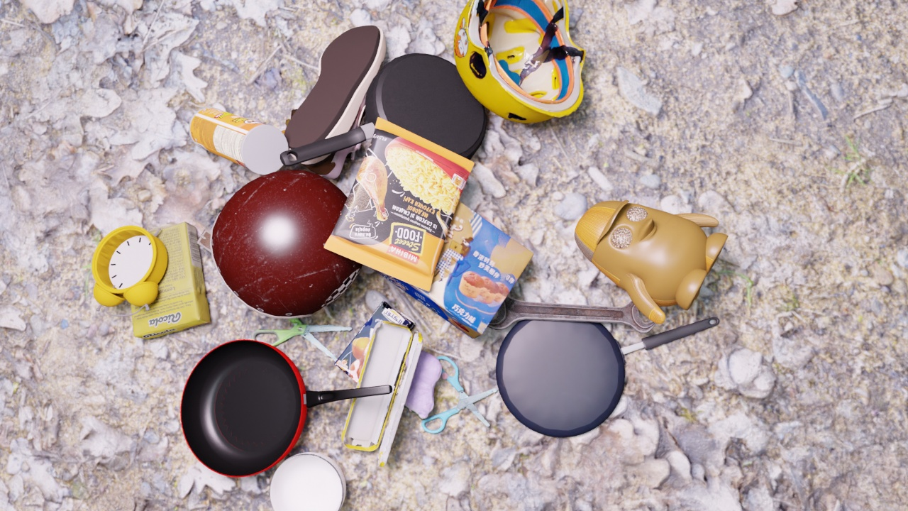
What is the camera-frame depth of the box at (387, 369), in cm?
98.9
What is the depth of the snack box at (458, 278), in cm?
100.1
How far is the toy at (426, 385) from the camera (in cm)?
101.9
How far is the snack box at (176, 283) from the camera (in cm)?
109.7
